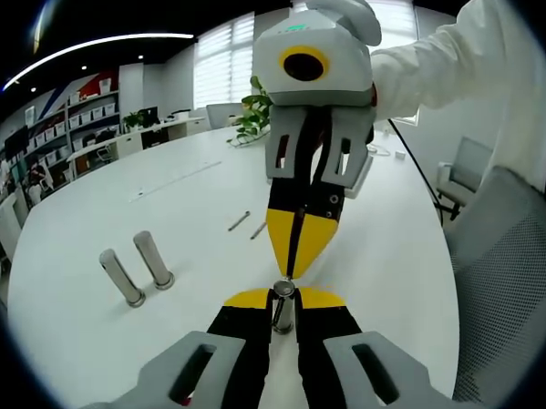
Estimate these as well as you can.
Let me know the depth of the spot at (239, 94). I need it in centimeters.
around 289.0 cm

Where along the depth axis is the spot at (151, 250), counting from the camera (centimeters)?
around 15.4 cm

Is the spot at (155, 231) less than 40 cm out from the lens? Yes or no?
yes

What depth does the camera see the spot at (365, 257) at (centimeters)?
around 21.6 cm

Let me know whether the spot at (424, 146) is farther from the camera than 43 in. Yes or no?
yes

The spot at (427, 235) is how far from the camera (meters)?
around 0.244 m

